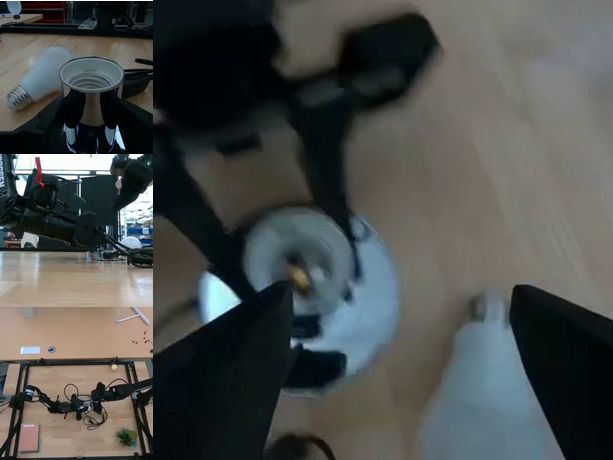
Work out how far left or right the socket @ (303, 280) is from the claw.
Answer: 37 mm left
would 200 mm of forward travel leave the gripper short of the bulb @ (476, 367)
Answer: No
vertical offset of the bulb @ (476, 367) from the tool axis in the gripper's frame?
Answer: 91 mm down
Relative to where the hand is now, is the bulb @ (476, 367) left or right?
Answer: Right
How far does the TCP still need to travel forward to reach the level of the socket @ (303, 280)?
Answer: About 89 mm
